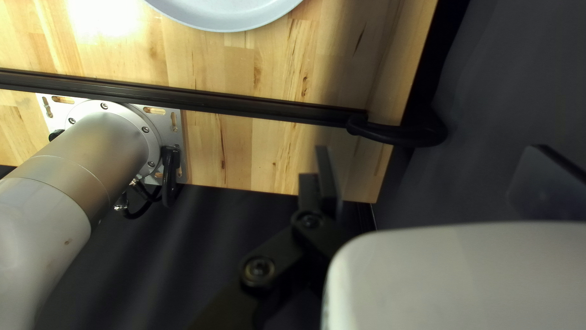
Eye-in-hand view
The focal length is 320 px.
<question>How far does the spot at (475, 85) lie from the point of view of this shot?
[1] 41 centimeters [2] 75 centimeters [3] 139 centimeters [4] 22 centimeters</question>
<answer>1</answer>
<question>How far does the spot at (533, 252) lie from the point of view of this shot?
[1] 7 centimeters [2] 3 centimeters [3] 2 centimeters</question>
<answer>1</answer>
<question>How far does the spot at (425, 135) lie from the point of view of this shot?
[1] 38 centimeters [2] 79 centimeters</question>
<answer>1</answer>
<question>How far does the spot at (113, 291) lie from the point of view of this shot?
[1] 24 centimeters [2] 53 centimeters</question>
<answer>2</answer>
